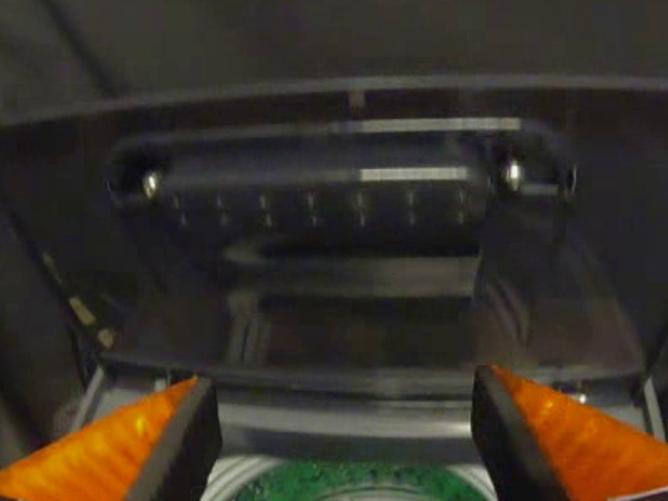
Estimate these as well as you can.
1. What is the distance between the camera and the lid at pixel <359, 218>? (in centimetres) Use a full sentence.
From the lens, the lid at pixel <359, 218> is about 22.3 cm away.
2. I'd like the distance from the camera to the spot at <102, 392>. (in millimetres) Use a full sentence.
The distance between the lens and the spot at <102, 392> is 378 mm.
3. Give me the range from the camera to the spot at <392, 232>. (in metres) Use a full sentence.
From the viewpoint of this photo, the spot at <392, 232> is 0.230 m away.
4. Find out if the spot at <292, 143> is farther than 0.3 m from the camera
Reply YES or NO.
NO
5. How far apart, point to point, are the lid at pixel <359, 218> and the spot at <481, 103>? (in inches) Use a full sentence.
The spot at <481, 103> lies at a distance from the lid at pixel <359, 218> of about 2.9 in.
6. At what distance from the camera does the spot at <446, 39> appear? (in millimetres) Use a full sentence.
The depth of the spot at <446, 39> is 491 mm.
